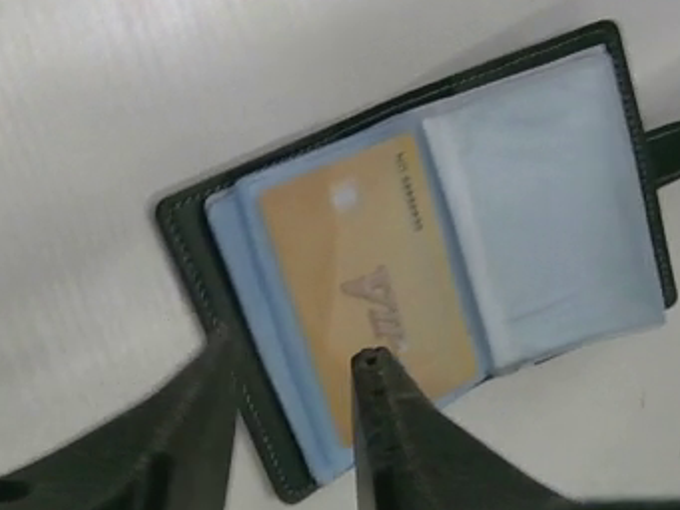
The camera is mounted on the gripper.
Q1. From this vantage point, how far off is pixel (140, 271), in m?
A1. Approximately 0.216 meters.

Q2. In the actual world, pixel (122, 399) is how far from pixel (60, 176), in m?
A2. Approximately 0.064 meters.

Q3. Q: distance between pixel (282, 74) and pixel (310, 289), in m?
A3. Approximately 0.063 meters.

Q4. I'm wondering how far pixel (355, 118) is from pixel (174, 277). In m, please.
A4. Approximately 0.073 meters.

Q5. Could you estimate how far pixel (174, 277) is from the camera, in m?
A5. Approximately 0.221 meters.

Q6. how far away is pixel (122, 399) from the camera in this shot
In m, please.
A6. Approximately 0.219 meters.

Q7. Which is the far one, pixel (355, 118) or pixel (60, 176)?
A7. Pixel (355, 118).

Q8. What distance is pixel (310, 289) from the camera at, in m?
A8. Approximately 0.230 meters.

